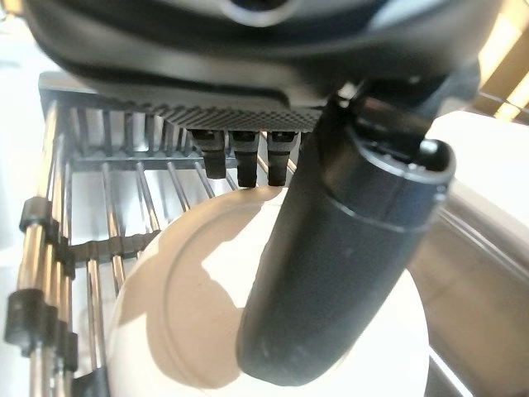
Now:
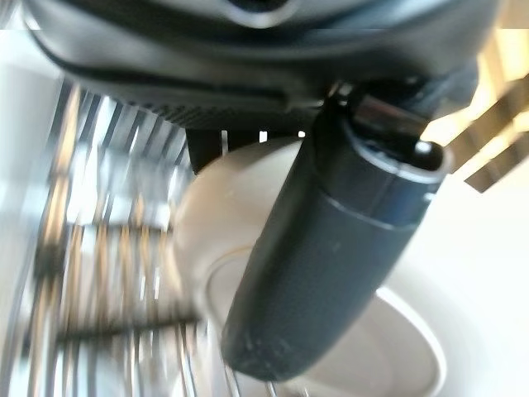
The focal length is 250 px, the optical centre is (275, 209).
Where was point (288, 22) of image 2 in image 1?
on the gripper
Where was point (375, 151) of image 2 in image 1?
on the gripper
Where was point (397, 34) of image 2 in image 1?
on the gripper
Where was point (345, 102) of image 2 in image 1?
on the gripper
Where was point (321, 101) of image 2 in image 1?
on the gripper
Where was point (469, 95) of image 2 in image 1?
on the gripper
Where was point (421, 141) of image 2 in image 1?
on the gripper
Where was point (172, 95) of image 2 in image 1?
on the gripper
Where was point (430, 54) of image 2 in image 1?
on the gripper
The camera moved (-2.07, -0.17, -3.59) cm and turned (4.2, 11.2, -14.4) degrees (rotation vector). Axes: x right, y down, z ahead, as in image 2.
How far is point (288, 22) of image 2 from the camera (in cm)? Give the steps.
Same point in image 1: it moves with the camera, so can't triangulate
Depth by eye ~ 4.0 cm
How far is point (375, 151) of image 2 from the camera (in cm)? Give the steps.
Same point in image 1: it moves with the camera, so can't triangulate
Depth by eye ~ 4.7 cm
